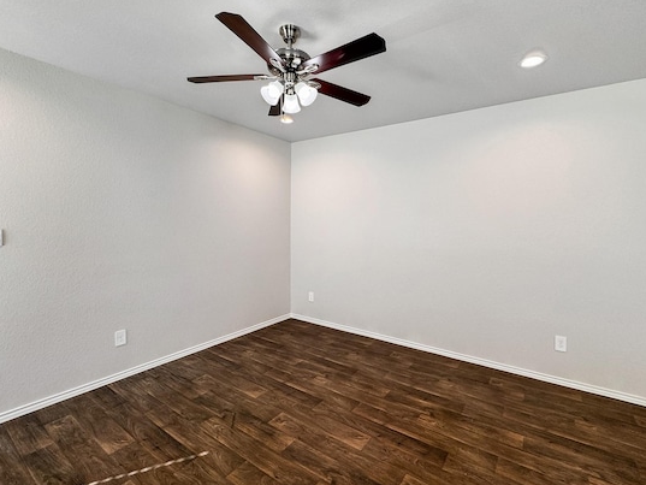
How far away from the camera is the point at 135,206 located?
2617 mm

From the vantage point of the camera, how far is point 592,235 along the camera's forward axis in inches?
99.1

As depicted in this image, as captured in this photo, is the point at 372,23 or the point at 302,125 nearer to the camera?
the point at 372,23

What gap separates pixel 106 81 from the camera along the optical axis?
2360mm

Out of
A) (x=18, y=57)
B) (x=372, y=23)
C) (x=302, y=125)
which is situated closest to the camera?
(x=372, y=23)

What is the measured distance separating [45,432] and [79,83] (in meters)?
2.50

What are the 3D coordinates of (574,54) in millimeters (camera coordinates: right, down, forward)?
(1625, -1218, 1962)

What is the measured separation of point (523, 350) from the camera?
111 inches

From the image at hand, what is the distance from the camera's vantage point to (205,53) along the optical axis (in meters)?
1.91

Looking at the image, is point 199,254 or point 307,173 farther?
point 307,173

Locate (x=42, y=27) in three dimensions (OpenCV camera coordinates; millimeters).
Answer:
(-1631, -1253, 1660)

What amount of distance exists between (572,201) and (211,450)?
3.29 metres

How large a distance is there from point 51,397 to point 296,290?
2721mm

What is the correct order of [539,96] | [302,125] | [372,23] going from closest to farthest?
1. [372,23]
2. [539,96]
3. [302,125]

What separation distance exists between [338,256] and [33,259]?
2909mm

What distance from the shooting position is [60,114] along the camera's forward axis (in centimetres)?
216

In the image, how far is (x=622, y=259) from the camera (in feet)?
7.96

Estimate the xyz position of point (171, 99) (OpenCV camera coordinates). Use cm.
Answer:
(-141, -133, 271)

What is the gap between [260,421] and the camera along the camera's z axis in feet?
6.89

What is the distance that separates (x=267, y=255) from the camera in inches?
156

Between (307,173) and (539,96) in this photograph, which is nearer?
(539,96)

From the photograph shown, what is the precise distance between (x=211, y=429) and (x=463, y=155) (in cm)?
320

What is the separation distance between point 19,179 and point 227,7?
1872 millimetres
